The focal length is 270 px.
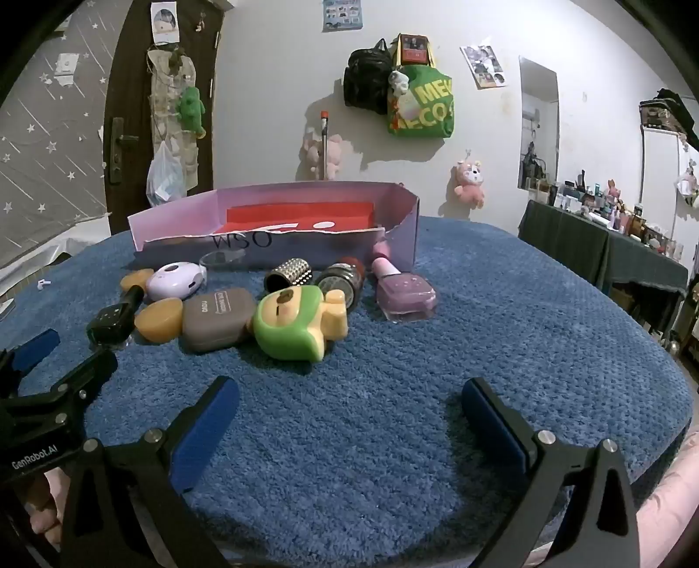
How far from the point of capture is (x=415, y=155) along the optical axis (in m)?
1.199

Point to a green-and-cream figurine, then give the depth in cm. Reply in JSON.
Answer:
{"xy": [291, 321], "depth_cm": 11.8}

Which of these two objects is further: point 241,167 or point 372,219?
point 241,167

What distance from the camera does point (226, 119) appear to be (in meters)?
1.128

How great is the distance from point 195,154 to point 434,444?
146.3 centimetres

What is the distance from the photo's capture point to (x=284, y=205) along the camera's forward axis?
0.413 meters

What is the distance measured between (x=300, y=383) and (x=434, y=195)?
4.615 feet

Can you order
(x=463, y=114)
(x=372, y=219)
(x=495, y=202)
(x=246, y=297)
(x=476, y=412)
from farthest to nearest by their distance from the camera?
1. (x=495, y=202)
2. (x=463, y=114)
3. (x=372, y=219)
4. (x=246, y=297)
5. (x=476, y=412)

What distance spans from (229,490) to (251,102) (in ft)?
5.319

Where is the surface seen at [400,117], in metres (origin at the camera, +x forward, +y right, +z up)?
(0.986, 0.229, 0.841)

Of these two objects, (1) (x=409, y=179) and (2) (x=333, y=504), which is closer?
(2) (x=333, y=504)

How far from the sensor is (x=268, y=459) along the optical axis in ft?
0.273

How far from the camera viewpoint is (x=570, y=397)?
0.325ft

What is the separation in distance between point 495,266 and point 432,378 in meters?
0.203

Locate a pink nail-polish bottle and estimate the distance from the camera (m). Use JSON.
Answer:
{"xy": [404, 293], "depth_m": 0.164}

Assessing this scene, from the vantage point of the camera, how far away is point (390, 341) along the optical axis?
0.150m

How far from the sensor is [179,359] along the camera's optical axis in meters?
0.128

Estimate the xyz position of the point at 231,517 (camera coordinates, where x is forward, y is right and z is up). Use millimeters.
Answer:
(60, -39, -70)

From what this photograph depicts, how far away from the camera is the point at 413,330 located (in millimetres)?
159
